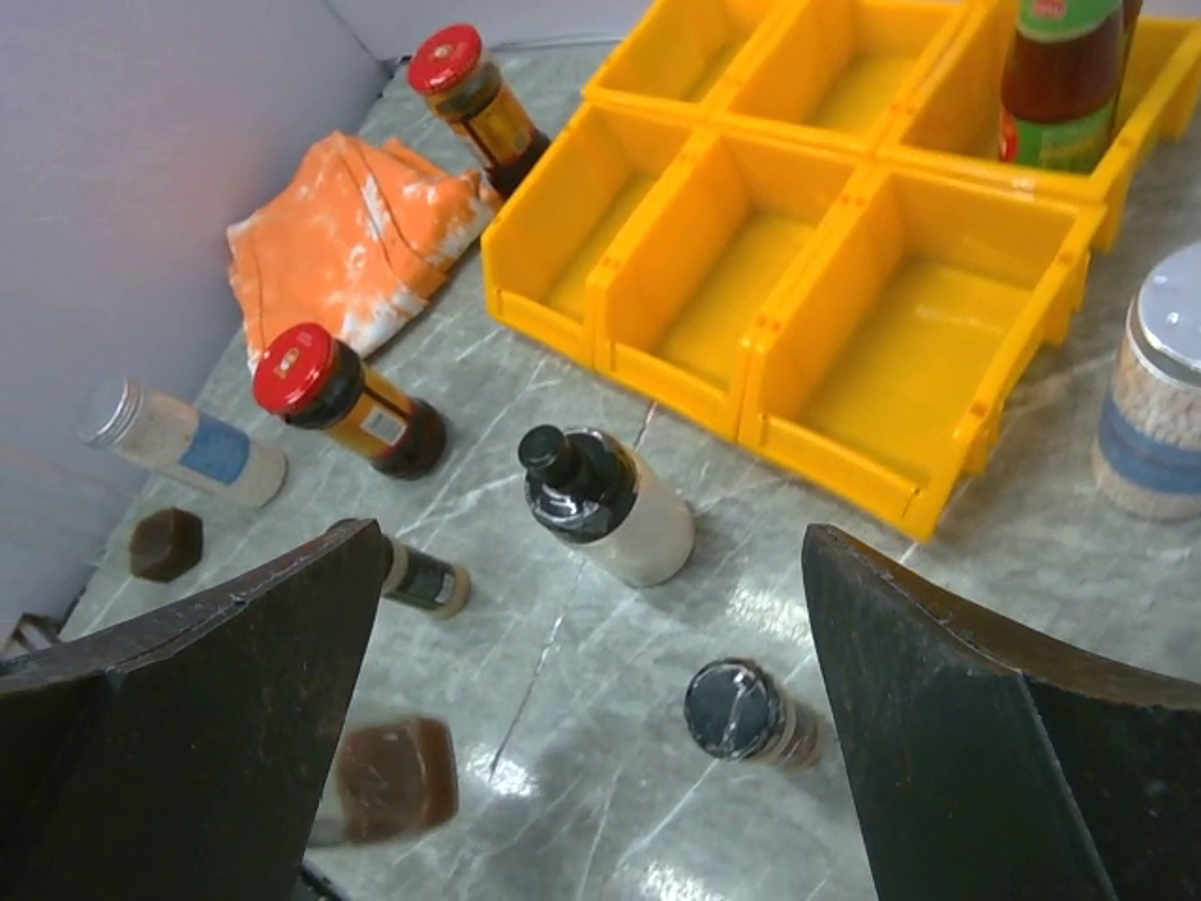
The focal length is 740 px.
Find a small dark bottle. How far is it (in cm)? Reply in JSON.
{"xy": [425, 582], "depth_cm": 48.0}
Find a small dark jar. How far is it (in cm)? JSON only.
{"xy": [736, 710], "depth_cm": 30.3}
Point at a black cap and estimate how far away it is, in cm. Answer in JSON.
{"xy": [547, 451], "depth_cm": 35.1}
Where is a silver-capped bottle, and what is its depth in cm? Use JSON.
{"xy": [1160, 398], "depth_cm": 27.4}
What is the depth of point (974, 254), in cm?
43.0
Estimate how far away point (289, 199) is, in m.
0.775
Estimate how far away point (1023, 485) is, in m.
0.391
